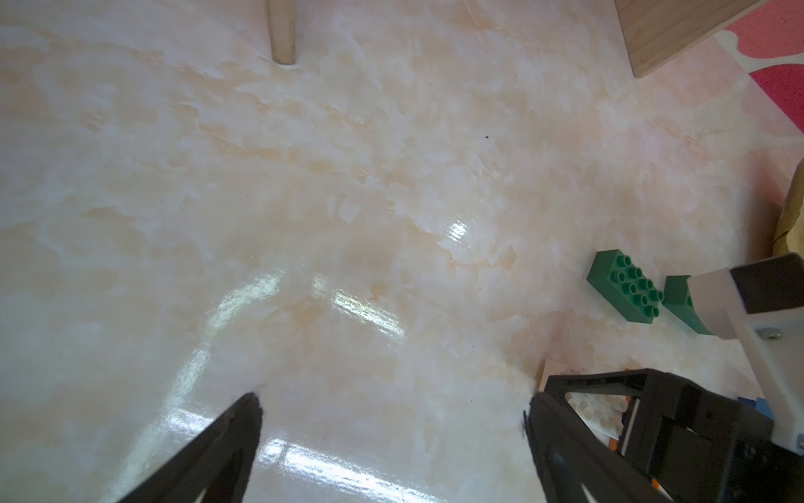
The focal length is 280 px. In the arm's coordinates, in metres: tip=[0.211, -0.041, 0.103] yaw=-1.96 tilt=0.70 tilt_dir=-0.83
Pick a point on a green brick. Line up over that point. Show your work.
Green brick: pixel (615, 276)
Going straight down, the gripper lands at: (349, 351)
Offset right in the picture ≈ 0.223 m
Offset up in the picture ≈ 0.047 m
Picture right, in the arm's axes = (cos(yaw), sin(yaw)) = (cos(-1.96), sin(-1.96)) = (-0.379, -0.925)
Picture up, in the arm's axes = (-sin(yaw), cos(yaw)) = (0.925, -0.379)
Move = offset right × picture right + offset up × picture up = 0.223 × (-0.379, -0.925) + 0.047 × (0.925, -0.379) = (-0.041, -0.224) m
New position = tip + move = (0.211, -0.041) + (-0.041, -0.224) = (0.170, -0.265) m
Length of the move = √((-0.041)² + (-0.224)²) = 0.228 m
Already lined up (within 0.02 m)? 0.228 ≥ 0.02, so no
